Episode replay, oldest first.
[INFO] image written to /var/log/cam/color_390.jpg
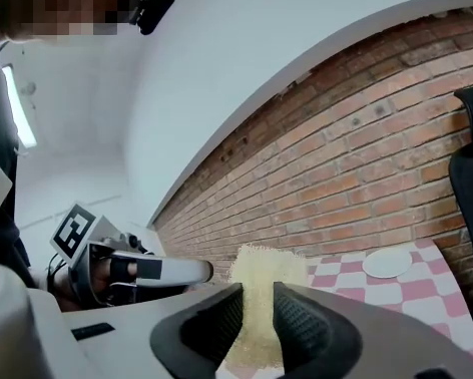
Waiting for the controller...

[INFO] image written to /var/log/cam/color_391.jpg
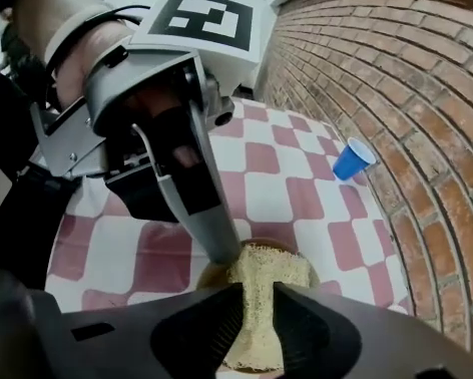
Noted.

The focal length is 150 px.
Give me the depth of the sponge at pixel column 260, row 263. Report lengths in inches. 4.5 in
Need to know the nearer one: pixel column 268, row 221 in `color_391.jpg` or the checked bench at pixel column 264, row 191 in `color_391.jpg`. Pixel column 268, row 221 in `color_391.jpg`
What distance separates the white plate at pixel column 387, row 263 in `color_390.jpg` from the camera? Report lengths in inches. 11.6 in
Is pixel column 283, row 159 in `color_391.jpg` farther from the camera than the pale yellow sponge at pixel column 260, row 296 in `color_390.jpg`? Yep
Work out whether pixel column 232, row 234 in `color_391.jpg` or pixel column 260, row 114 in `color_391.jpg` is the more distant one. Pixel column 260, row 114 in `color_391.jpg`
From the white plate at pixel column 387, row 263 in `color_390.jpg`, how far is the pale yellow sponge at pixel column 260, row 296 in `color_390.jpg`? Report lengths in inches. 19.7 in
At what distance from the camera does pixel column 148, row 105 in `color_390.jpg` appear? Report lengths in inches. 50.1 in
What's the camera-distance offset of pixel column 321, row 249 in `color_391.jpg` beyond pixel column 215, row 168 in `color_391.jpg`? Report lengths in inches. 4.3 in
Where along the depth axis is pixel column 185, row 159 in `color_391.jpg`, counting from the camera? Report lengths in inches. 3.3 in
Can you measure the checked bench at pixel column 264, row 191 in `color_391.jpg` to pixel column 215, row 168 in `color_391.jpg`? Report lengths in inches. 6.6 in
